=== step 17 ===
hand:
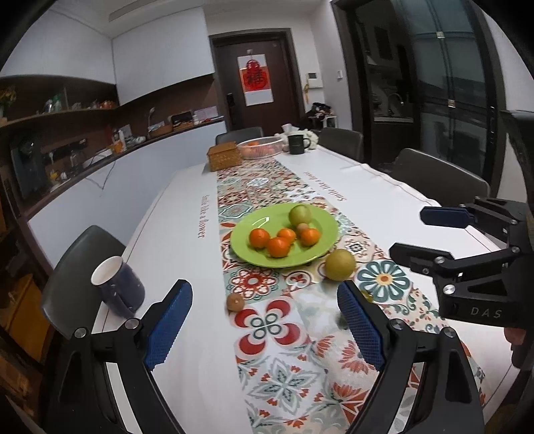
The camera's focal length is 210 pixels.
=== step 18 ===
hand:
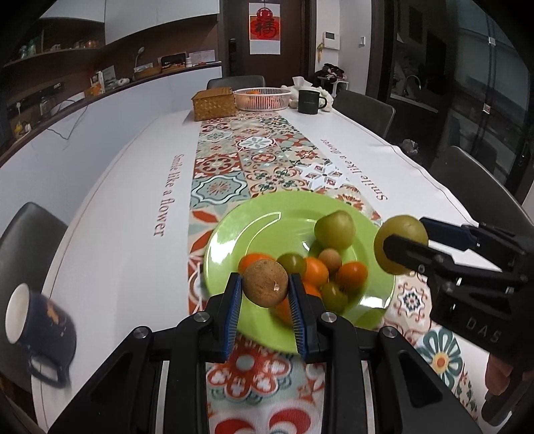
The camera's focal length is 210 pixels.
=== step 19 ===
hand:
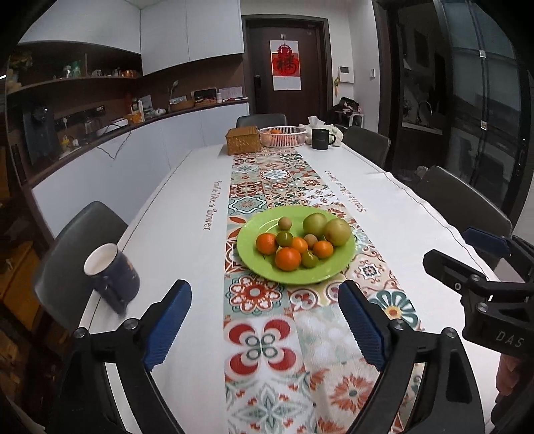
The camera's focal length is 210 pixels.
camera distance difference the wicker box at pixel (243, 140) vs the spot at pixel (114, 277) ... 634 mm
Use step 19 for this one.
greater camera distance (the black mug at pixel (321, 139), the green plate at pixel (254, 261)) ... the black mug
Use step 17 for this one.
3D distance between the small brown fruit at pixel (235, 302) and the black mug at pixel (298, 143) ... 897 mm
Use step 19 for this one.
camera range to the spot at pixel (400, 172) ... 1839 mm
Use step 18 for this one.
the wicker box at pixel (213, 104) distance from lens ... 642 mm
